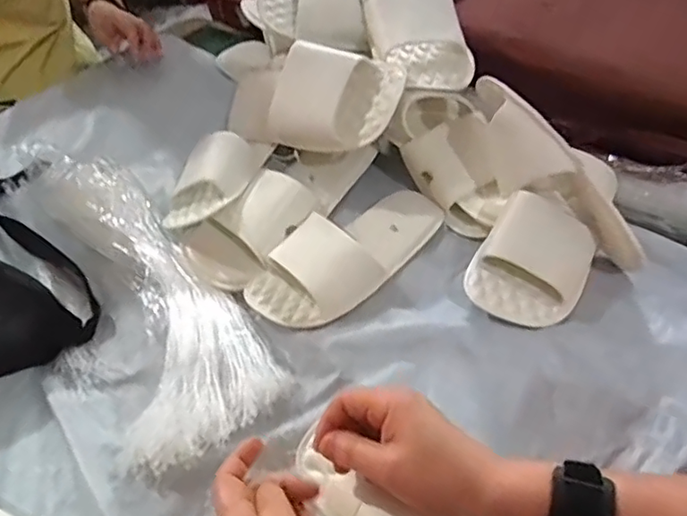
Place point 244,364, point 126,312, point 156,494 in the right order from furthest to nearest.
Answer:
1. point 126,312
2. point 244,364
3. point 156,494

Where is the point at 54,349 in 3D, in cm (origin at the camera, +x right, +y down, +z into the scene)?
(-28.5, 9.0, 58.4)

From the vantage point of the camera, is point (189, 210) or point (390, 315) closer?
point (390, 315)

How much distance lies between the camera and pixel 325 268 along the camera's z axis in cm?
56.5

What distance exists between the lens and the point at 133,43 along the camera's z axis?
92.6 centimetres

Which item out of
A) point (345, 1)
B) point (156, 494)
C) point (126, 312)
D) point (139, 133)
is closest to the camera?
point (156, 494)

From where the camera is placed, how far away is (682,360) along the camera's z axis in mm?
515

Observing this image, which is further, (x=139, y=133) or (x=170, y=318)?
(x=139, y=133)

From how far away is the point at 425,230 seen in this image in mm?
644

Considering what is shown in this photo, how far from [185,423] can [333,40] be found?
0.483 metres

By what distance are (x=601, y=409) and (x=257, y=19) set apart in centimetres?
58.9

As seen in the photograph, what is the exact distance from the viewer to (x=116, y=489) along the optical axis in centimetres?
47.8

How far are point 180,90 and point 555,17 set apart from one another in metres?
0.530

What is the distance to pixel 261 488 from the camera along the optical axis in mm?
394

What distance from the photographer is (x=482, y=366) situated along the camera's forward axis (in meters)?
0.526

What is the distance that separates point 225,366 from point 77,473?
148 mm

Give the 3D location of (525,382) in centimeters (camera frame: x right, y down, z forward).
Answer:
(15.8, 10.8, 51.5)

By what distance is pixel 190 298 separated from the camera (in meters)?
0.572

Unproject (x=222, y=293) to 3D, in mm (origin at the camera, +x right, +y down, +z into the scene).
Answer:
(-122, 36, 597)

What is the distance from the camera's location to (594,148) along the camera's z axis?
697 mm

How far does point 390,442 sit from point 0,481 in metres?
0.355

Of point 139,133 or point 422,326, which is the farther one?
point 139,133

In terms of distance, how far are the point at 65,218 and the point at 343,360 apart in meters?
0.387
